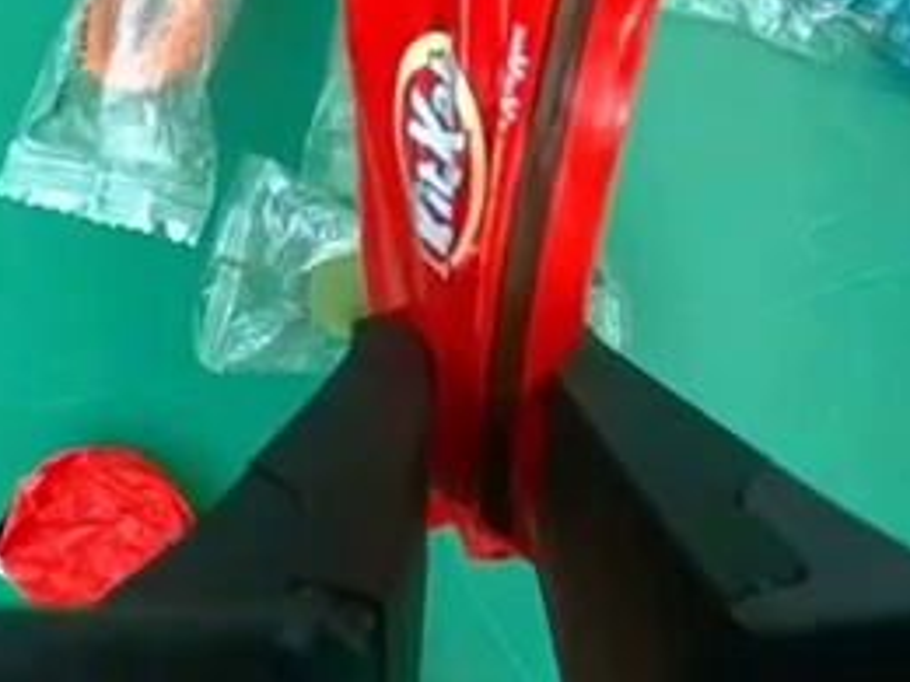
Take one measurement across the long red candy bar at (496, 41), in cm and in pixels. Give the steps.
Real size: about 2.6 cm
Opposite edges: (345, 3), (637, 77)
Size in pixels = sqrt((637 - 345)^2 + (77 - 3)^2) = 301 px
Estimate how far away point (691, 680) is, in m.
0.066
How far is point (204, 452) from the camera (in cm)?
20.5
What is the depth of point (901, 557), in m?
0.062
